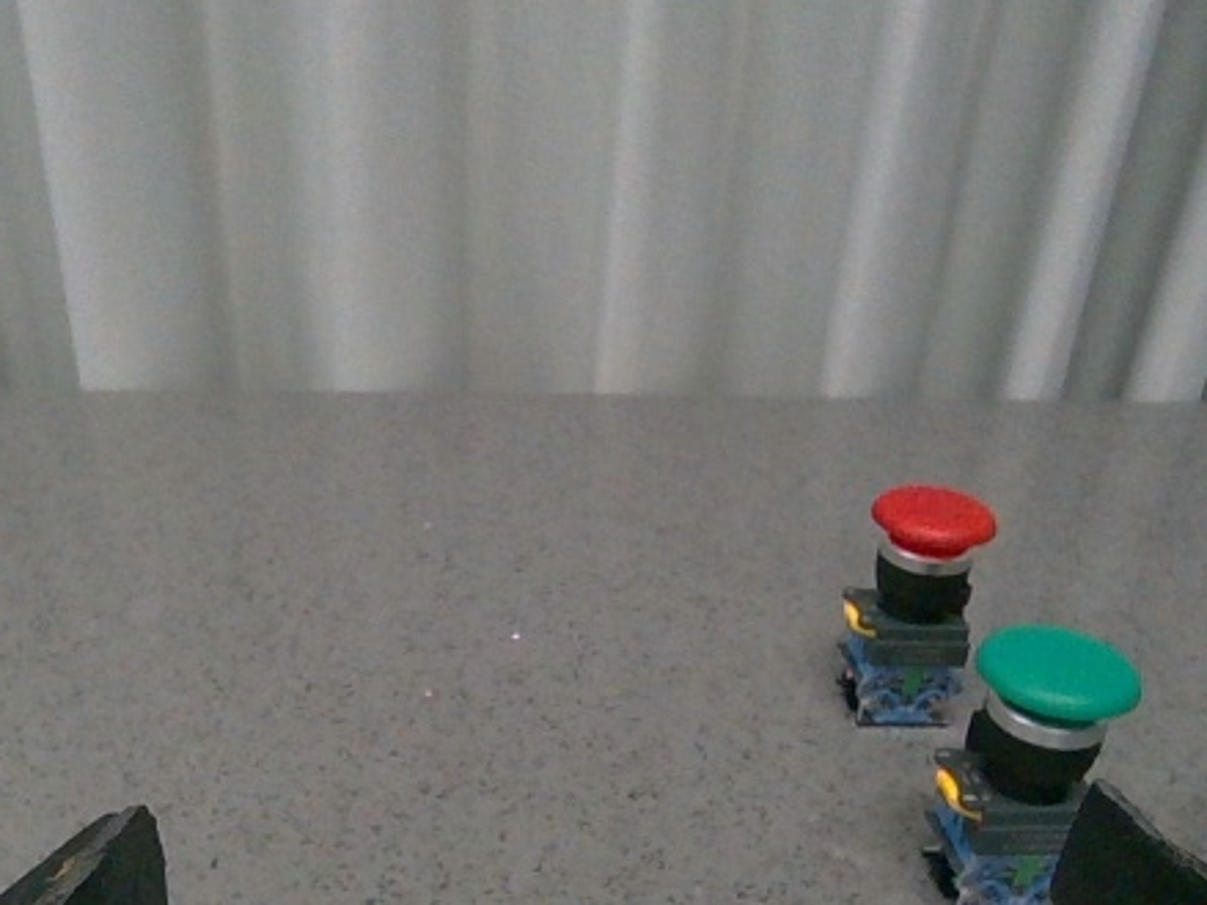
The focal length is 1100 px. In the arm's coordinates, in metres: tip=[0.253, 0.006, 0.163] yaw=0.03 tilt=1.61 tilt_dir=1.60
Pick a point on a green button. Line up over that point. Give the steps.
Green button: pixel (1051, 680)
Spot straight below the gripper: below the picture
Gap right in the picture ≈ 0.131 m
Gap up in the picture ≈ 0.149 m
Picture right, in the arm's axes = (cos(yaw), sin(yaw)) = (cos(0.03), sin(0.03)) = (1.000, 0.030)
Picture up, in the arm's axes = (-sin(yaw), cos(yaw)) = (-0.030, 1.000)
Move = gap right × picture right + gap up × picture up = 0.131 × (1.000, 0.030) + 0.149 × (-0.030, 1.000) = (0.127, 0.153) m
Goal = tip + move = (0.253, 0.006) + (0.127, 0.153) = (0.380, 0.159) m
Length of the move = √(0.127² + 0.153²) = 0.199 m
Lined up to begin with (within 0.02 m)? 0.199 ≥ 0.02, so no
